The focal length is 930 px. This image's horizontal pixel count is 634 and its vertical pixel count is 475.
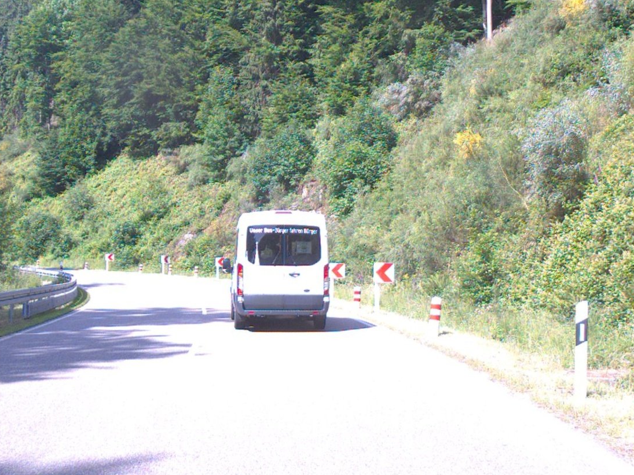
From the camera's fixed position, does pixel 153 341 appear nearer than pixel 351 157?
Yes

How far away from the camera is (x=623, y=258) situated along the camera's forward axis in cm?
1720

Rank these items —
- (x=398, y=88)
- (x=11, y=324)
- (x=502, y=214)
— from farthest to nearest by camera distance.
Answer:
(x=398, y=88) → (x=502, y=214) → (x=11, y=324)

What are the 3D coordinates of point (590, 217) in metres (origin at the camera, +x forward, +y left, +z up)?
(21.12, -6.15, 0.42)

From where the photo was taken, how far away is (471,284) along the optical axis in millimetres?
24766

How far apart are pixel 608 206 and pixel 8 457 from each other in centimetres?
1566

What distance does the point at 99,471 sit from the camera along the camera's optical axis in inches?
263

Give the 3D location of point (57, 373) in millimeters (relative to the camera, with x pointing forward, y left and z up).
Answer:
(12491, 3486, -1744)

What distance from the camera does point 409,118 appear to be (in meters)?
66.5

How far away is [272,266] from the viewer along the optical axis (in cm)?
1906

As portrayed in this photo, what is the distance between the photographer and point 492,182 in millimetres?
27736

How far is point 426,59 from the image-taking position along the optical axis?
6461 centimetres

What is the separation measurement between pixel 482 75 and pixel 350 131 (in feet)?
52.0

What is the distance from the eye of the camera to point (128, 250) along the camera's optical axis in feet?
259

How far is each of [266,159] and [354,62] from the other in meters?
10.4

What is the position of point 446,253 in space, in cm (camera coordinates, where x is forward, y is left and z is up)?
(3166, -439, -53)

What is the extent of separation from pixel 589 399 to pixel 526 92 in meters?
30.9

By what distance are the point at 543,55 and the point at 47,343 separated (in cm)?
3037

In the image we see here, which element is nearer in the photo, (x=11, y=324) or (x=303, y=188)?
(x=11, y=324)

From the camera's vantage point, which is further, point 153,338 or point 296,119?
point 296,119

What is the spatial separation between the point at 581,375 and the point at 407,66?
5927cm

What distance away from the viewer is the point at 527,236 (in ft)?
81.7

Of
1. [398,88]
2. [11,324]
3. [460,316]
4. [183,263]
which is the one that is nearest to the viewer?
[11,324]
